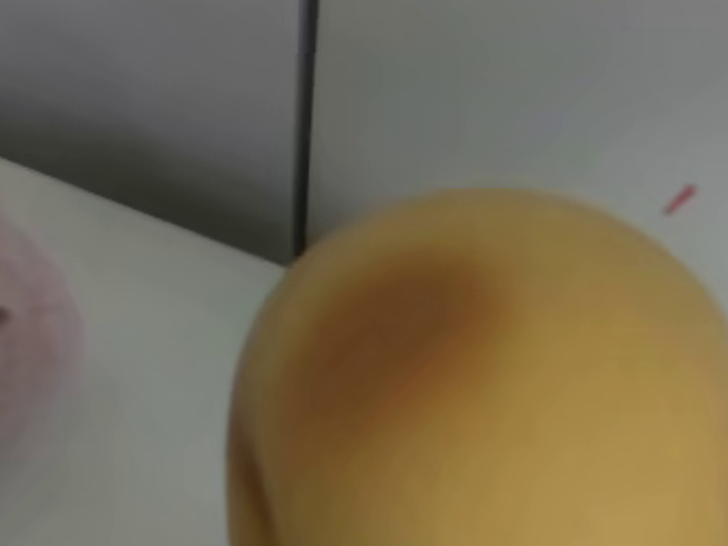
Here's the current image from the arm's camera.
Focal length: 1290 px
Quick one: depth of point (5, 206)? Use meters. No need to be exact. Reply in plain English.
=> The camera is separated from point (5, 206) by 0.30 m.
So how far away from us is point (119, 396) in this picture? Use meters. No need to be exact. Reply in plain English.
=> Point (119, 396) has a depth from the camera of 0.27 m.
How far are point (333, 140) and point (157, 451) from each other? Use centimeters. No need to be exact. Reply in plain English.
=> The actual distance between point (333, 140) and point (157, 451) is close to 8 cm.
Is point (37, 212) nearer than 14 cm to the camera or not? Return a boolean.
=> false
